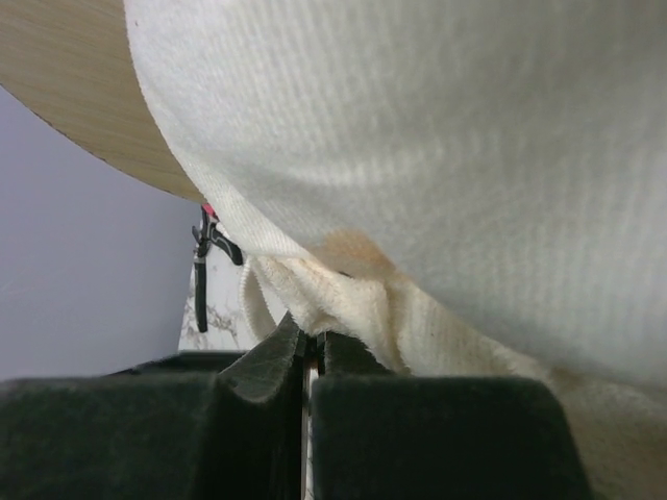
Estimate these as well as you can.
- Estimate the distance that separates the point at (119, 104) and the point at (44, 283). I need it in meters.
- ~0.500m.
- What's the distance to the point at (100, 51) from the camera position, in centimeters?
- ~12.6cm.
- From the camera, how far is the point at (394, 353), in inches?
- ~3.5in.
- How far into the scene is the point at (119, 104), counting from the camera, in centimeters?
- ~13.5cm.
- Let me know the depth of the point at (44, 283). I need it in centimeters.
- ~52.0cm.
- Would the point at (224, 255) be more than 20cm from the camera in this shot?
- Yes.
